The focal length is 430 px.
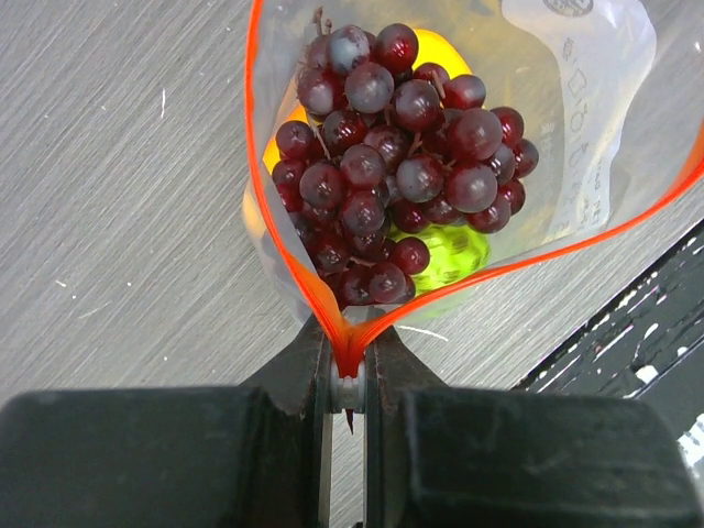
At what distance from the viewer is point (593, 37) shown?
0.172 meters

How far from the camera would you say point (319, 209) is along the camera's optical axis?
17.6 cm

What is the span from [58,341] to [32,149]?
0.175 metres

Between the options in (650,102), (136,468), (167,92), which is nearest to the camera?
(136,468)

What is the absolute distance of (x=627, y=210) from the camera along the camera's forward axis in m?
0.330

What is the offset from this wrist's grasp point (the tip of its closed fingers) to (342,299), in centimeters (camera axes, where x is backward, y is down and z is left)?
(-4.2, -0.2, 0.2)

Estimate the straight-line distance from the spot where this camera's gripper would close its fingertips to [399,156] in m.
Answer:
0.075

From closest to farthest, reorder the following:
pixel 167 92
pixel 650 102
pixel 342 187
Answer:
pixel 342 187
pixel 650 102
pixel 167 92

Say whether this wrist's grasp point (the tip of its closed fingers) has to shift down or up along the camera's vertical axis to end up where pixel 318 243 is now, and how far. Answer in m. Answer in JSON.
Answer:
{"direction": "up", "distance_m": 0.026}

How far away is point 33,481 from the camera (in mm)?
30

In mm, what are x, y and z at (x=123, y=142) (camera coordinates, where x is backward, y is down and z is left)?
(-373, -108, 199)

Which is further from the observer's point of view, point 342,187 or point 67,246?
point 67,246

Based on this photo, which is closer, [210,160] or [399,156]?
[399,156]

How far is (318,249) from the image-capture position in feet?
0.588

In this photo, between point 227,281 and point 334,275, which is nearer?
point 334,275

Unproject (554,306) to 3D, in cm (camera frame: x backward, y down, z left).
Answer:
(-33.9, 3.2, -16.0)

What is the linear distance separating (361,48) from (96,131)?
0.299 metres

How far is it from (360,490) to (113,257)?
0.295 metres

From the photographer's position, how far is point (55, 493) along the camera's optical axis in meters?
0.030

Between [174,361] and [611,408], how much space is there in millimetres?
394

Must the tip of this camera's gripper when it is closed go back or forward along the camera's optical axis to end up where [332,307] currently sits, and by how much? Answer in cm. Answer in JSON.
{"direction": "back", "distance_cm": 3.5}

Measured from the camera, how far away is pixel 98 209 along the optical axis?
1.243ft

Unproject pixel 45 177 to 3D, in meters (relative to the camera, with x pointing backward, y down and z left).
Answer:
(-0.383, -0.080, 0.276)

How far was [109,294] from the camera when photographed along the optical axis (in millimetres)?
382

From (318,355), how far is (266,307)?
0.275m

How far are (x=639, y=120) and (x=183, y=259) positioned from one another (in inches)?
15.05

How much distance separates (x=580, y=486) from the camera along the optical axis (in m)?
0.030
